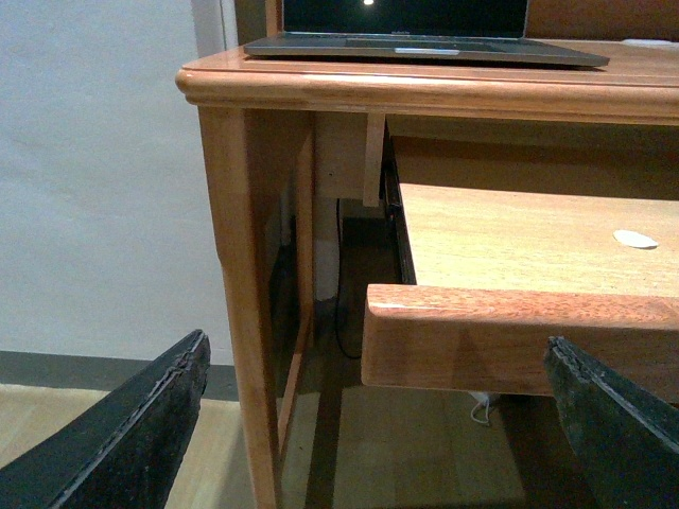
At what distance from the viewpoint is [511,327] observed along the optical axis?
17.0 cm

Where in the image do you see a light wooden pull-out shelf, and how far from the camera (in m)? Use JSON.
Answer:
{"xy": [509, 244], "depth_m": 0.258}

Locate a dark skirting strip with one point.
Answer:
(64, 369)

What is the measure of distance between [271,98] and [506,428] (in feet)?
2.833

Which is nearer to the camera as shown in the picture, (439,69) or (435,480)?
(439,69)

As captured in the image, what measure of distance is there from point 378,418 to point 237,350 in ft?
1.786

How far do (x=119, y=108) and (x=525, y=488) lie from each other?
3.114ft

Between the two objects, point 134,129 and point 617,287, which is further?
point 134,129

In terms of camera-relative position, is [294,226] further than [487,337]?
Yes

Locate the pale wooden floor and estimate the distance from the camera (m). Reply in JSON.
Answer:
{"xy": [42, 407], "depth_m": 0.866}

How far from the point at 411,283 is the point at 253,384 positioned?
31.7 cm

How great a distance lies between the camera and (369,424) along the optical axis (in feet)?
2.918

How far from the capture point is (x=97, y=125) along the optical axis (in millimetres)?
610

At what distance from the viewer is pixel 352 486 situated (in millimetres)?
786

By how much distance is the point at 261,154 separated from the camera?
0.379 meters

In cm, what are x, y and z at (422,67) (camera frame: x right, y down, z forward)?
(6.4, -14.7, 32.1)

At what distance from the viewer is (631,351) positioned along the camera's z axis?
172 mm

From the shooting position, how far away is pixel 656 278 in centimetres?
23.0

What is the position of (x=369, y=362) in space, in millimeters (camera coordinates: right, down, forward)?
(14, 45, 187)

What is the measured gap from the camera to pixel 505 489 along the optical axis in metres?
0.792
